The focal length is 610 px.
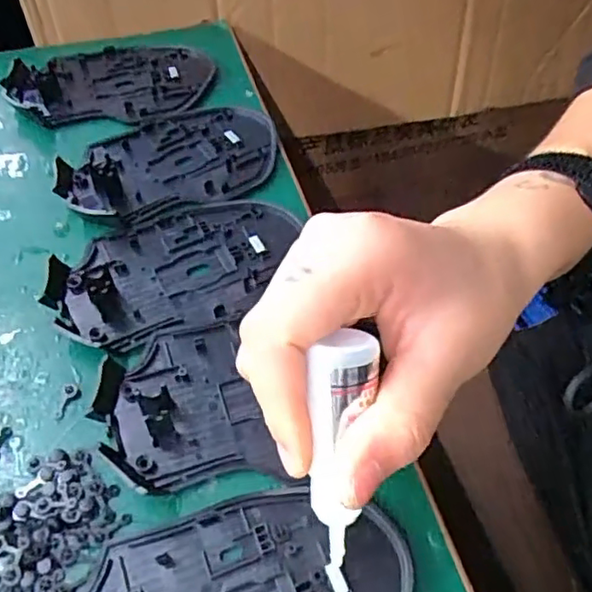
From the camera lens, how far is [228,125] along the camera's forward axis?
1.116 ft

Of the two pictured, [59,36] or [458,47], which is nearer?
[59,36]

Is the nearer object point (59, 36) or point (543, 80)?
point (59, 36)

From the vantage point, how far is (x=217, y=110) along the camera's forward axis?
0.350m

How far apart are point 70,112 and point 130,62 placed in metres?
0.055

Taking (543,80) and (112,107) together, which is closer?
(112,107)

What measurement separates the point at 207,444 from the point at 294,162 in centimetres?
35.4

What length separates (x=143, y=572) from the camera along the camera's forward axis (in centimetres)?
20.1

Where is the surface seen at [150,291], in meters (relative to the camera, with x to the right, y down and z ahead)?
(-0.064, -0.002, 0.272)

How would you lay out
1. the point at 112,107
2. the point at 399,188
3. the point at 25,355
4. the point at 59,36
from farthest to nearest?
the point at 399,188 → the point at 59,36 → the point at 112,107 → the point at 25,355

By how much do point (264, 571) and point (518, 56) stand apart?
1.462ft

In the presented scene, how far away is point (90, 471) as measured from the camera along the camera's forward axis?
0.222m

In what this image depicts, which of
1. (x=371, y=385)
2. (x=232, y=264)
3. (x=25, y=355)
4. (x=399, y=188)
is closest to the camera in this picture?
(x=371, y=385)

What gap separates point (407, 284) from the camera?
18.4 cm

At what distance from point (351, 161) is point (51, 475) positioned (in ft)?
1.346

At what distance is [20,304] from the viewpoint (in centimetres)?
26.9

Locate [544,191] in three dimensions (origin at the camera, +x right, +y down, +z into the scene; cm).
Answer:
(10.7, -4.5, 26.3)

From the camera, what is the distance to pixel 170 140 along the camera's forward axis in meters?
0.334

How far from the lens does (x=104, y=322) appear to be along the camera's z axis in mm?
259

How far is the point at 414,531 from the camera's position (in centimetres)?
21.3

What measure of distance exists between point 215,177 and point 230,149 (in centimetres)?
2.3

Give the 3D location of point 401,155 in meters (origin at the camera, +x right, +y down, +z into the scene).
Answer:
(0.098, -0.131, 0.573)
